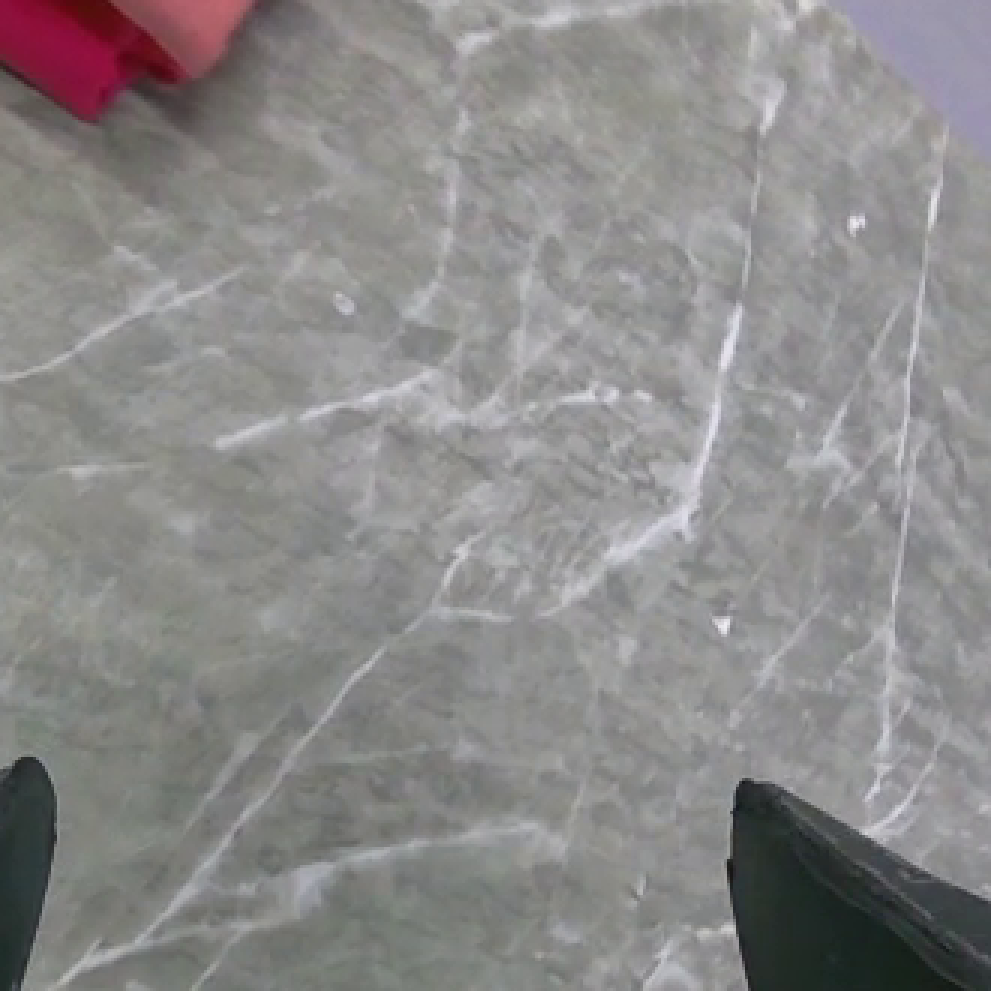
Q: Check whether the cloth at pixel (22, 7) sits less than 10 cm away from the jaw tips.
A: No
